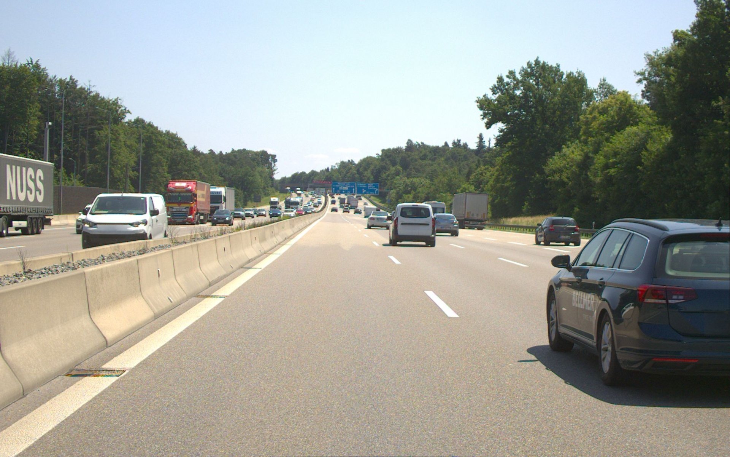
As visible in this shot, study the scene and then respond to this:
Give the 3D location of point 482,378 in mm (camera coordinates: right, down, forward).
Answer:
(1102, 1403, 11941)

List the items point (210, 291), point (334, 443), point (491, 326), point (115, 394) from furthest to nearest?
point (210, 291)
point (491, 326)
point (115, 394)
point (334, 443)

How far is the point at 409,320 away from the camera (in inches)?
705

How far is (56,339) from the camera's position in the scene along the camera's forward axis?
11560 mm

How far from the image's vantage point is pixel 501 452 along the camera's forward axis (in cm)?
830

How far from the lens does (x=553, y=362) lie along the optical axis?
13.4 m

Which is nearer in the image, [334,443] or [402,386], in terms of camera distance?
[334,443]

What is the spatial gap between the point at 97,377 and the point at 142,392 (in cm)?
111

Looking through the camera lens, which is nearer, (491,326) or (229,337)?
(229,337)

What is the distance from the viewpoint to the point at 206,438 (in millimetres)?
8666

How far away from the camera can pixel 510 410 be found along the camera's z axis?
32.8 ft

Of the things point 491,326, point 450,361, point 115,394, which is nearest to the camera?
point 115,394

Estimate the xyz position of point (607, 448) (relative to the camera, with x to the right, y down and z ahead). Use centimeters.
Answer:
(159, 145, 845)

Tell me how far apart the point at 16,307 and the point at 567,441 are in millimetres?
4600

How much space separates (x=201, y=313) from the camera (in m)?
18.3

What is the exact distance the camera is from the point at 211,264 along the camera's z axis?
24.1 metres

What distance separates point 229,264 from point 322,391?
16404mm

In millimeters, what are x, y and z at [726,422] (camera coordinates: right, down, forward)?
(2677, 1454, 9593)

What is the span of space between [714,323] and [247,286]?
53.4 ft

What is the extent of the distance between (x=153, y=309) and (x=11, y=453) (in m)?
8.40

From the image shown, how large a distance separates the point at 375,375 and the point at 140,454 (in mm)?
4278

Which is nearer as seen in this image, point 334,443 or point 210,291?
point 334,443

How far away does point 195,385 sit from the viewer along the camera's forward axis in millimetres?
11158
